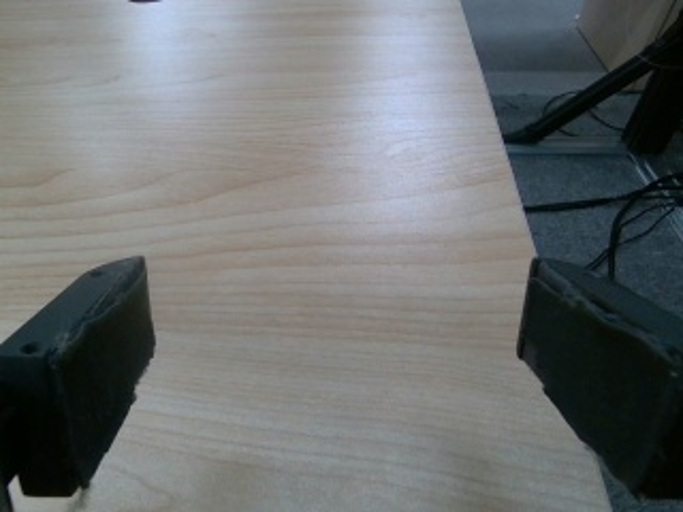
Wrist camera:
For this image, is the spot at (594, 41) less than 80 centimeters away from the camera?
Nope.
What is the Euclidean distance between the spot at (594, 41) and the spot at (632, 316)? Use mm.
They're about 2036 millimeters apart.
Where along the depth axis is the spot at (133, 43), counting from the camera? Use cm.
Maybe 31.0 centimeters.
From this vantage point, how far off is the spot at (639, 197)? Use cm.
Its depth is about 123.9 centimeters.
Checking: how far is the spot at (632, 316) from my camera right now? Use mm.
I'd estimate 75 millimeters.
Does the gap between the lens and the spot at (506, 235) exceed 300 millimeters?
Nope.
